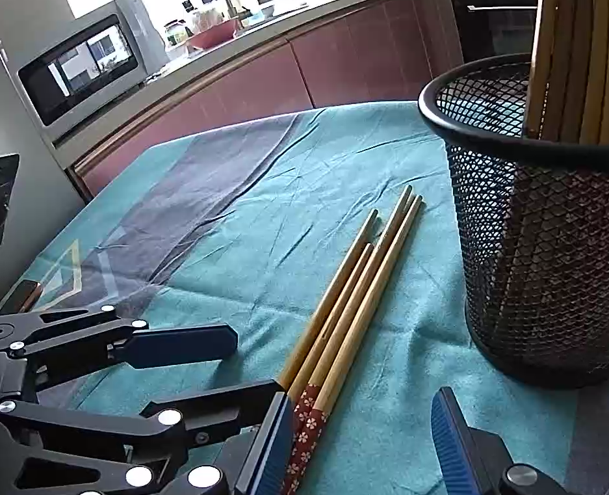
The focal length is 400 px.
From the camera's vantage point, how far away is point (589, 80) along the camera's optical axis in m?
0.102

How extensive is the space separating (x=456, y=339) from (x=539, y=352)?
0.041 meters

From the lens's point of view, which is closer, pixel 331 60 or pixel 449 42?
pixel 331 60

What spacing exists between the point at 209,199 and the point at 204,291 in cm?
12.1

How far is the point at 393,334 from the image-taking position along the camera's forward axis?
0.167 metres

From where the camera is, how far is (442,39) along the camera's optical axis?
6.736ft

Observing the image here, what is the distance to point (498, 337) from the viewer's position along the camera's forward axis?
0.421 feet

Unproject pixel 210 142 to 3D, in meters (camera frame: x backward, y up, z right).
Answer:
(-0.451, 0.124, -0.111)

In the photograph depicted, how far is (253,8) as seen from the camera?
153.6 cm

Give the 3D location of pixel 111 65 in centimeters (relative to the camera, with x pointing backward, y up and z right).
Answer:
(-83.2, 45.8, -48.4)

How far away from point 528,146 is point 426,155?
8.30 inches

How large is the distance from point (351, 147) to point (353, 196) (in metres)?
0.075

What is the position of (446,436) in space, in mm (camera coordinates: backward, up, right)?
(-92, -49, 37)

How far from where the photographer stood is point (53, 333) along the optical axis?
0.162m

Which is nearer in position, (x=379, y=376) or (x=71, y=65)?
(x=379, y=376)

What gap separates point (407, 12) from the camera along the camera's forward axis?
1.716m

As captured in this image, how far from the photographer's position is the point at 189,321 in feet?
0.745

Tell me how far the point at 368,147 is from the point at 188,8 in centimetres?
149.4

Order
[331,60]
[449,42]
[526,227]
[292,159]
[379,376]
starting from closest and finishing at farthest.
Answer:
[526,227], [379,376], [292,159], [331,60], [449,42]

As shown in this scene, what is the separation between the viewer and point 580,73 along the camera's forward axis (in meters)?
0.104

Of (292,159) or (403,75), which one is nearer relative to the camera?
(292,159)

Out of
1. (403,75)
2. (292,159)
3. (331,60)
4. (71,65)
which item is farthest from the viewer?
(403,75)

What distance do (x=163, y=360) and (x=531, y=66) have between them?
198 mm
